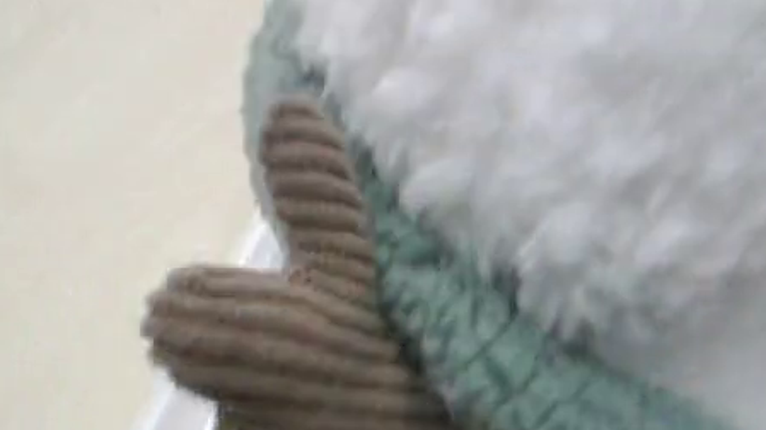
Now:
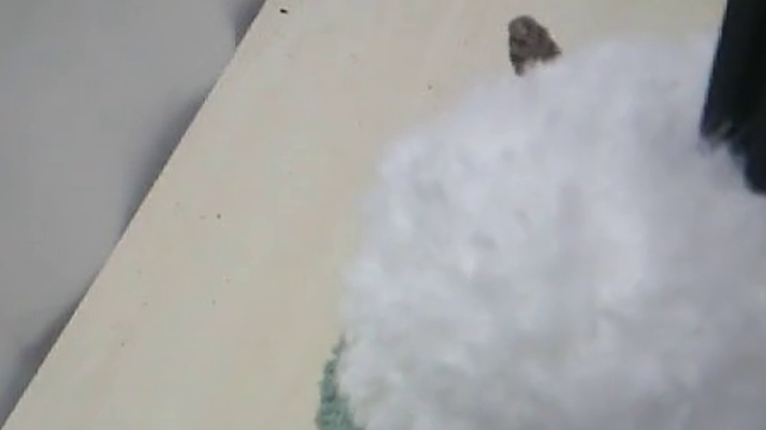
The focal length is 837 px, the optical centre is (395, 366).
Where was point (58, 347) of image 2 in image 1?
out of view
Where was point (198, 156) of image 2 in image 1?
out of view
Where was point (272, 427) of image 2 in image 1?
[184, 164]
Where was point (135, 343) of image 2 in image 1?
[58, 40]
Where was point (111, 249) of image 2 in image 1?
out of view
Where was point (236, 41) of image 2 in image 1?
out of view
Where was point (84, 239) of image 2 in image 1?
out of view
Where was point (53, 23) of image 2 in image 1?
out of view
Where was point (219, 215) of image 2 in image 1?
out of view
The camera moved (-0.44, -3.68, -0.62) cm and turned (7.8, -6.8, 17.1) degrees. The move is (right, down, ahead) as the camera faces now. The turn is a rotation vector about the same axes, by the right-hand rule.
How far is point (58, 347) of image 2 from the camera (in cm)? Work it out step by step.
In image 1: out of view, so can't triangulate
Estimated depth ≈ 42.5 cm
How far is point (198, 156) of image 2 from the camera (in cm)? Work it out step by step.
In image 1: out of view, so can't triangulate
Estimated depth ≈ 47.4 cm
